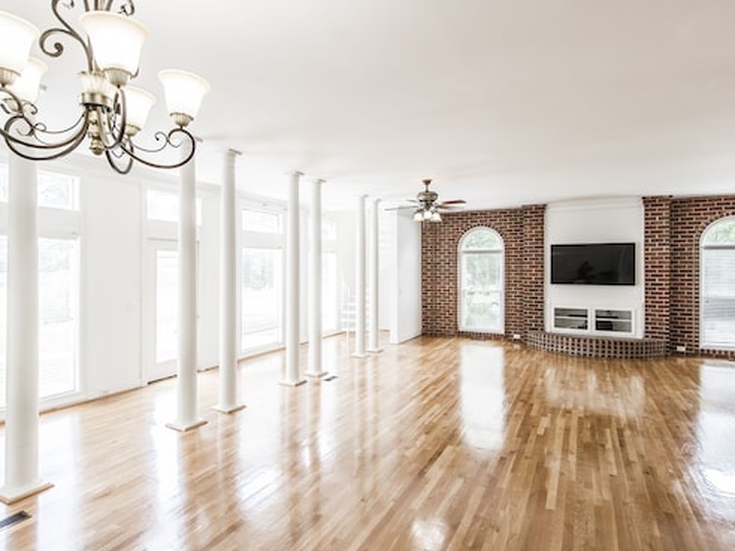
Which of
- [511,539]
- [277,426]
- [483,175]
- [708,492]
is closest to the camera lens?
[511,539]

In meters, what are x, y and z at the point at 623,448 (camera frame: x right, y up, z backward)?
(2.26, -1.52, -3.67)

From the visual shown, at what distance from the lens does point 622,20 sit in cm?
208

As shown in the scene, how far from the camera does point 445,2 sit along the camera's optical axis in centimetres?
196

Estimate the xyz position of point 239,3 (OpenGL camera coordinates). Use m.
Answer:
(-0.61, 1.30, -2.01)

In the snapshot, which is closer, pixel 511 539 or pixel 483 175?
pixel 511 539

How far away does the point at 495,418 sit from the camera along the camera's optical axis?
14.6 feet

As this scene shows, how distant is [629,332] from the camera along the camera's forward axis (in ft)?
25.3

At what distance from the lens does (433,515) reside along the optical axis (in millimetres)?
2697

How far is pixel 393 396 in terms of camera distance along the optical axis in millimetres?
5239

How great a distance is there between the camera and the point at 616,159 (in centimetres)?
482

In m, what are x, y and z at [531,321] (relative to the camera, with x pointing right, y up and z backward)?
(3.45, -0.97, -8.79)

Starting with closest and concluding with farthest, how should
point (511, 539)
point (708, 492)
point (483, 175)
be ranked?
point (511, 539) → point (708, 492) → point (483, 175)

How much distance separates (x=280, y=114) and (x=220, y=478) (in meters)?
2.88

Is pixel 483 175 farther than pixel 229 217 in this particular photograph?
Yes

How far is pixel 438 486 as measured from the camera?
10.1ft

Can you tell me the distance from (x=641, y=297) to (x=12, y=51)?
8.83 metres

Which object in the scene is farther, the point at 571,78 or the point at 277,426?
the point at 277,426

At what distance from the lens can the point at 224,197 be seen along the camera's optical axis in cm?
472

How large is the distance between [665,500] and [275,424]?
3305 mm

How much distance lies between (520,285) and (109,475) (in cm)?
777

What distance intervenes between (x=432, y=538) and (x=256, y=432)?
7.27 ft

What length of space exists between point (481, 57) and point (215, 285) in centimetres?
551
